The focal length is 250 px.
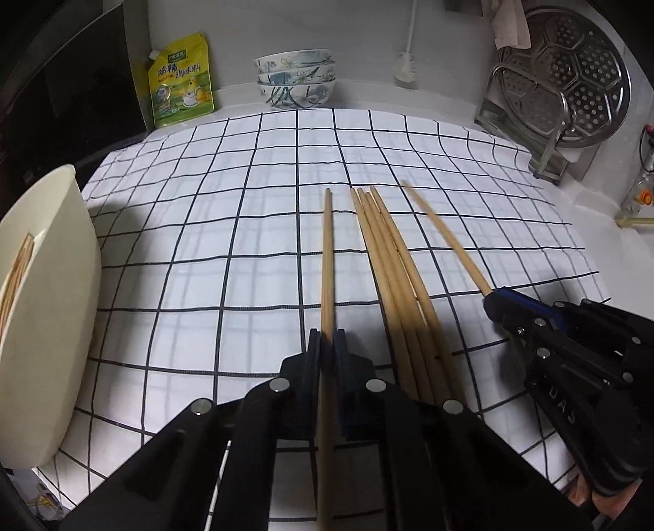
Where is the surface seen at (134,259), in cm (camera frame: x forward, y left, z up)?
(15.4, 15.1, 1.1)

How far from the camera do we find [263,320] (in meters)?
0.134

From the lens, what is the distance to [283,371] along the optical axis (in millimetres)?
88

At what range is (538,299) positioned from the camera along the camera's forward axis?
0.485ft

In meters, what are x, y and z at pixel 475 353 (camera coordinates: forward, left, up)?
(0.125, -0.089, -0.048)

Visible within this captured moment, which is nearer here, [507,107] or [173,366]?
[173,366]

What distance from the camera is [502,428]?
0.315 feet

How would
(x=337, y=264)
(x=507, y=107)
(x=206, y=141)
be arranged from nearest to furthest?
(x=337, y=264) → (x=206, y=141) → (x=507, y=107)

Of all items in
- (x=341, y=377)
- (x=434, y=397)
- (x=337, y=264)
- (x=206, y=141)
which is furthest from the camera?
(x=206, y=141)

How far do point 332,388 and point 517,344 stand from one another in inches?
4.99

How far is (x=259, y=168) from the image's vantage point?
22.1cm

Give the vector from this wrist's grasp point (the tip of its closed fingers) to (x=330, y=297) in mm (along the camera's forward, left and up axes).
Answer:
(12, -2, 21)

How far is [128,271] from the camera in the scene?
0.482ft

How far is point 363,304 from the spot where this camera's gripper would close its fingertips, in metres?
0.030

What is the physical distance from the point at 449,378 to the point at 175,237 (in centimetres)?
20.8

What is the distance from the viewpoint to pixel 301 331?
131mm

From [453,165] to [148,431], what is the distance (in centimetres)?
36.5

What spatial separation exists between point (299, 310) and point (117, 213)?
0.725 feet

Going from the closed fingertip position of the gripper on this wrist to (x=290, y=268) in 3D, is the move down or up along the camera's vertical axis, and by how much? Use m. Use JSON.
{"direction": "up", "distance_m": 0.038}

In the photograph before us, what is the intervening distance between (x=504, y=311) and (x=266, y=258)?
0.153 metres

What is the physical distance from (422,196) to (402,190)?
0.062 ft

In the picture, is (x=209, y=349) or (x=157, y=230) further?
(x=157, y=230)

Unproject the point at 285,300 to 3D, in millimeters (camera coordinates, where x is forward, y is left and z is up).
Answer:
(142, 24, -15)

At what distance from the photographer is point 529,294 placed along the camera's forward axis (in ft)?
0.495

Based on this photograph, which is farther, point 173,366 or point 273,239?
point 273,239

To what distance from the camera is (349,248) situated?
0.166m

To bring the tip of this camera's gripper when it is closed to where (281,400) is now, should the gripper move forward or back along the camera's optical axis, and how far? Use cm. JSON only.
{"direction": "back", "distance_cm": 5.9}
